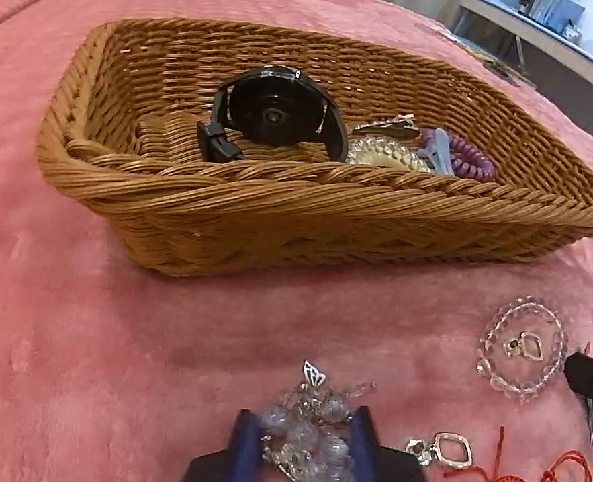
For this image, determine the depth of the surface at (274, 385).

12.8 centimeters

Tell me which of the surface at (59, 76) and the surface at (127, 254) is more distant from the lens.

the surface at (59, 76)

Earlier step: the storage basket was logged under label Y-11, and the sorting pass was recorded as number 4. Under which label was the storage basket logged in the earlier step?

The storage basket was logged under label Y-11.

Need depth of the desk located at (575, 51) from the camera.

120.4 centimeters

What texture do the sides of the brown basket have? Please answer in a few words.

A woven wicker texture

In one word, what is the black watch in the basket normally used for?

Timekeeping

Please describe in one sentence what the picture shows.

A gripper is positioned at a clear beaded piece of jewellery on a pink cloth, in front of a brown basket containing a black watch and hair accessories, with other small accessories lying nearby.

